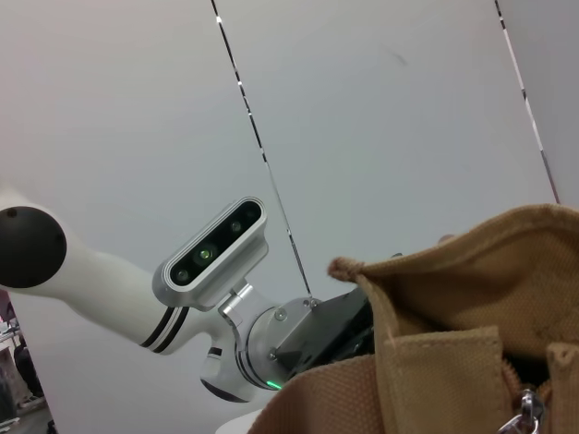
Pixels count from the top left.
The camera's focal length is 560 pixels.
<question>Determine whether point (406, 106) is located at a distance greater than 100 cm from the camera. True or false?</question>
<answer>False.</answer>
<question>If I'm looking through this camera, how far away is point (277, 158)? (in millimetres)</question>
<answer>805</answer>
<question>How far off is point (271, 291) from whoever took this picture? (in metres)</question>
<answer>0.806</answer>
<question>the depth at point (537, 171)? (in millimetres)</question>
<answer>863</answer>
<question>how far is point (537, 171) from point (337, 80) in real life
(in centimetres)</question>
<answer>34.1</answer>
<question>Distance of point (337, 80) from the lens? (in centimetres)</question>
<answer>81.5</answer>
